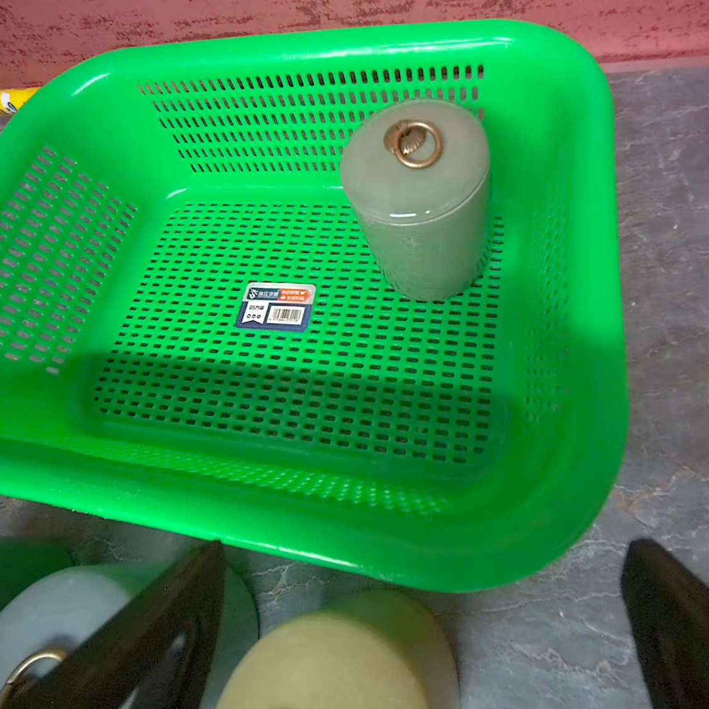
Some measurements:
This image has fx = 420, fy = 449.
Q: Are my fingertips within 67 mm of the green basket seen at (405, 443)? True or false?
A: False.
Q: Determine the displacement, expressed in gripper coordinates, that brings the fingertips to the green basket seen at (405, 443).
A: 8 mm left; 84 mm down; 136 mm forward.
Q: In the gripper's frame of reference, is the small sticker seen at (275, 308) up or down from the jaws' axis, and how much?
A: 34 mm down.
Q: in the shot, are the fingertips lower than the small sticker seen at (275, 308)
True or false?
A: True.
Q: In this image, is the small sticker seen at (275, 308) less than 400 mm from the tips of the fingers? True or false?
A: True.
